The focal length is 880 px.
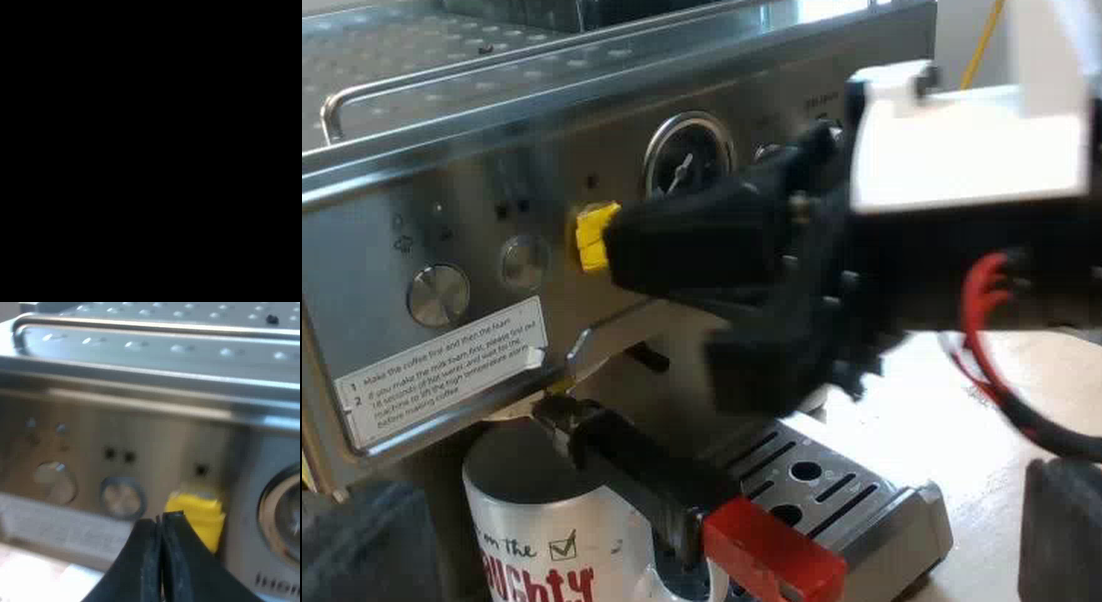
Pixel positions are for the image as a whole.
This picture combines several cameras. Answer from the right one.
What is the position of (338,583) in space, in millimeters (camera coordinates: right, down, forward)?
(-38, 30, 93)

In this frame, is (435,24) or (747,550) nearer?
(747,550)

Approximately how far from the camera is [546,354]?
0.999 ft

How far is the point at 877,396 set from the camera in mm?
696

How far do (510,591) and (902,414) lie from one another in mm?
366

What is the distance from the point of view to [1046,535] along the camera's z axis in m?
0.108

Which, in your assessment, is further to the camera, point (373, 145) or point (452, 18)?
point (452, 18)

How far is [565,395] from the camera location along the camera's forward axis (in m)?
0.357

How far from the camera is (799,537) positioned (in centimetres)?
27.7

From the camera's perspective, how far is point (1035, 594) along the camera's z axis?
11.3 cm

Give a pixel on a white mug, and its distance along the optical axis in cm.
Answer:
(554, 565), 38.4 cm

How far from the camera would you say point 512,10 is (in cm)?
38.5

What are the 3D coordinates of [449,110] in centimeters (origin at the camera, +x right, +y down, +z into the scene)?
(-7.3, -5.5, 26.0)

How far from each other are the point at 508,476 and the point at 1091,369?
20.11 inches

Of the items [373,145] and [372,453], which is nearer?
[373,145]

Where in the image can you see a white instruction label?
(445,376)

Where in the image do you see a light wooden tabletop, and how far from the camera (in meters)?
(955, 420), 0.659 meters

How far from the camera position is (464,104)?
0.866 ft

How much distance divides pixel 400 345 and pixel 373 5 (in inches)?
9.27

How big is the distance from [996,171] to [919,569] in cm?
34.4
